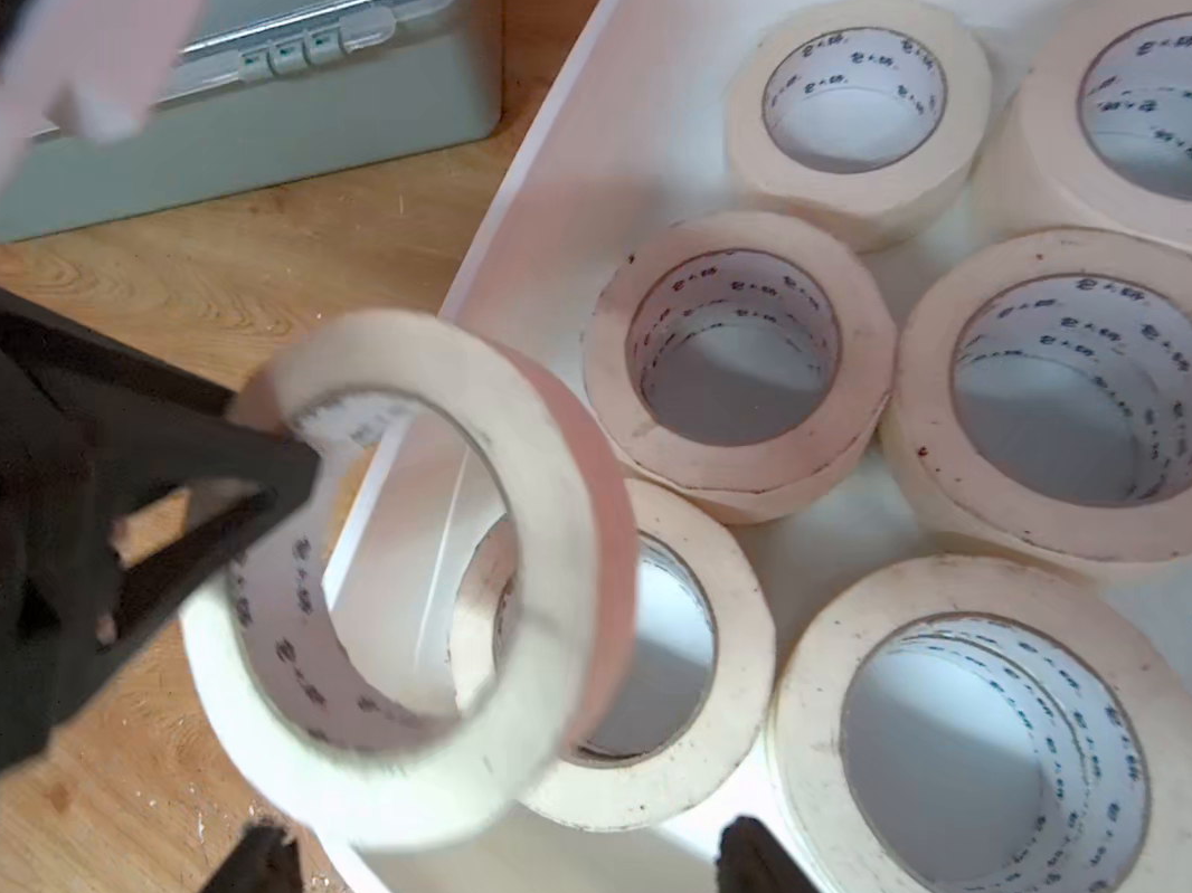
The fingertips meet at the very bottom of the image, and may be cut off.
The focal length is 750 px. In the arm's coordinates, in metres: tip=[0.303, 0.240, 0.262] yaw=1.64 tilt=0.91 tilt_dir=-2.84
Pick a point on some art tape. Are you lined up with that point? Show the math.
Art tape: at (609, 788)
Where the gripper would land if it went straight down: (655, 823)
Error right in the image ≈ -0.014 m
Error up in the image ≈ 0.010 m
Image right, in the arm's axes = (cos(yaw), sin(yaw)) = (cos(1.64), sin(1.64)) = (-0.069, 0.998)
Image up, in the arm's axes = (-sin(yaw), cos(yaw)) = (-0.998, -0.069)
Move = error right × image right + error up × image up = -0.014 × (-0.069, 0.998) + 0.010 × (-0.998, -0.069) = (-0.009, -0.015) m
Goal = tip + move = (0.303, 0.240) + (-0.009, -0.015) = (0.294, 0.225) m
Length of the move = √((-0.009)² + (-0.015)²) = 0.017 m
Lined up (within 0.02 m)? 0.017 < 0.02, so yes
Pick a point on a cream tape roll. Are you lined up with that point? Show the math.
Cream tape roll: at (983, 634)
Where the gripper would land if it went straight down: (655, 823)
Error right in the image ≈ 0.112 m
Error up in the image ≈ 0.056 m
Image right, in the arm's axes = (cos(yaw), sin(yaw)) = (cos(1.64), sin(1.64)) = (-0.069, 0.998)
Image up, in the arm's axes = (-sin(yaw), cos(yaw)) = (-0.998, -0.069)
Move = error right × image right + error up × image up = 0.112 × (-0.069, 0.998) + 0.056 × (-0.998, -0.069) = (-0.064, 0.108) m
Goal = tip + move = (0.303, 0.240) + (-0.064, 0.108) = (0.239, 0.348) m
Length of the move = √((-0.064)² + 0.108²) = 0.126 m
Lined up (within 0.02 m)? 0.126 ≥ 0.02, so no
